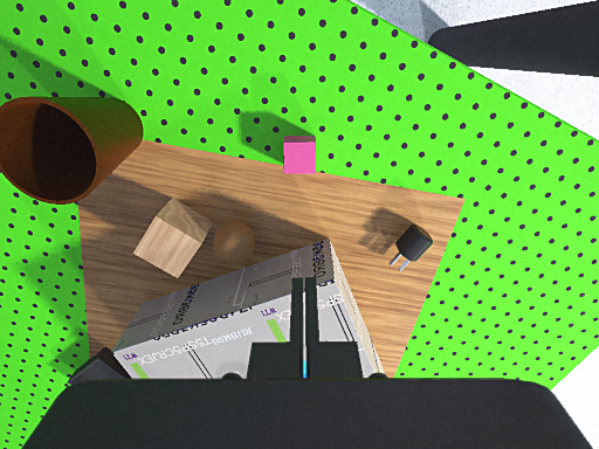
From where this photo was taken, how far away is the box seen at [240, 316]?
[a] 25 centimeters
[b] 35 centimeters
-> [b] 35 centimeters
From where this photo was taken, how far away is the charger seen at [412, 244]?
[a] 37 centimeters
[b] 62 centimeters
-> [a] 37 centimeters
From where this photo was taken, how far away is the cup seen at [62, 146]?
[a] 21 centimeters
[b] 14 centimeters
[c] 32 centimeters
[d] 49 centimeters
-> [c] 32 centimeters
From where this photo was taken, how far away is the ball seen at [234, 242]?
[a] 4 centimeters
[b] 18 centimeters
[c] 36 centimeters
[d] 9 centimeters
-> [c] 36 centimeters
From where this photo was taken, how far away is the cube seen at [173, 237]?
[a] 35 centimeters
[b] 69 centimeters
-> [a] 35 centimeters
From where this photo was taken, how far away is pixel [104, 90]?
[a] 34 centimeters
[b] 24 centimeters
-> [a] 34 centimeters
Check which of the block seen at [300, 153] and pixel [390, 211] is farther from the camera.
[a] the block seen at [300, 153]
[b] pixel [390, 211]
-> [b] pixel [390, 211]
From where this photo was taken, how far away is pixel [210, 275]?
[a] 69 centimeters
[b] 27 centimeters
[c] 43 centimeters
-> [c] 43 centimeters
